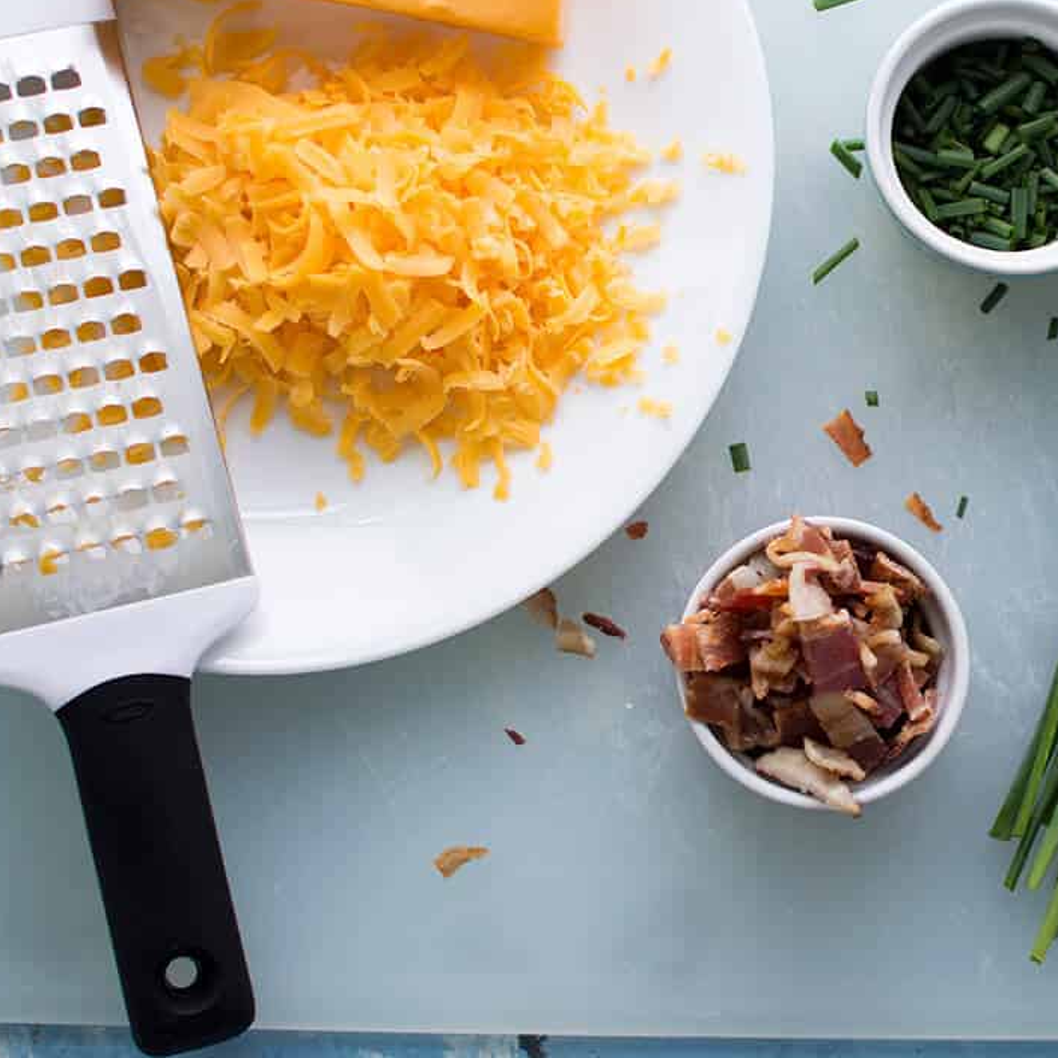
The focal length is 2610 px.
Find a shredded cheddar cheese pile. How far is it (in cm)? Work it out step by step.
Location: (401, 241)
Edges: (152, 155), (648, 327)
Size in the image = √((648 - 152)² + (327 - 155)²) = 525 px
Actual size ≈ 13.0 cm
Depth = focal length · actual size / size in the image = 2610 · 13.0 / 525 = 64.6 cm
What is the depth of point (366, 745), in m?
0.689
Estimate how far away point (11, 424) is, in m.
0.630
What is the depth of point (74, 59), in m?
0.636
